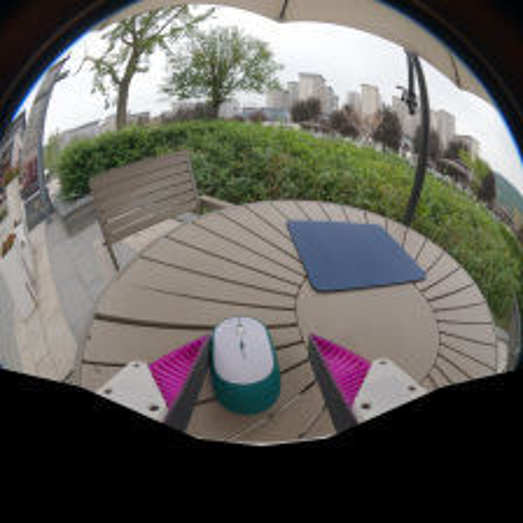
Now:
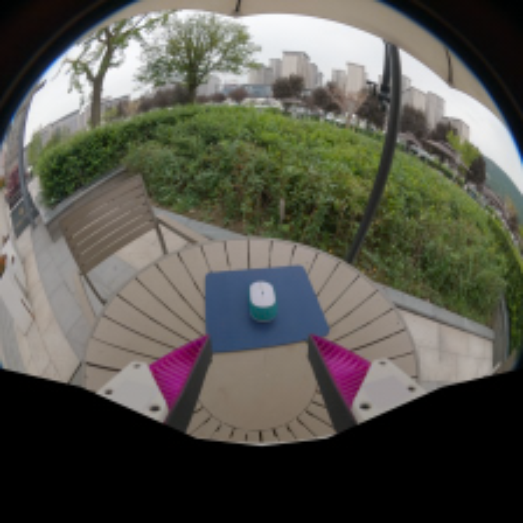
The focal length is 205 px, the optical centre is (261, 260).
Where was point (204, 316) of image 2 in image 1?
[297, 256]
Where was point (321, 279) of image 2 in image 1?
[399, 237]
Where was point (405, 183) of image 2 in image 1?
[429, 192]
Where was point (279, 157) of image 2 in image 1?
[311, 165]
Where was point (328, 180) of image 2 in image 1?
[362, 186]
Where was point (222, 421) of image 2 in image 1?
hidden
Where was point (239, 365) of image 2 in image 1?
[357, 305]
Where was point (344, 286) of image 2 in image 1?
[418, 246]
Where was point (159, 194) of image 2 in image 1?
hidden
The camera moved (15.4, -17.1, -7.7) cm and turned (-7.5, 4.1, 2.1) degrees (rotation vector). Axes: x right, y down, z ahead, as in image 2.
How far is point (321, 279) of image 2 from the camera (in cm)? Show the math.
Match in image 1: (399, 237)
Lens distortion: too large to triangulate
Depth ≈ 51.3 cm
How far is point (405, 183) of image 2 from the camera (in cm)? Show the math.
Match in image 1: (429, 192)
Lens distortion: too large to triangulate
Depth ≈ 129.6 cm
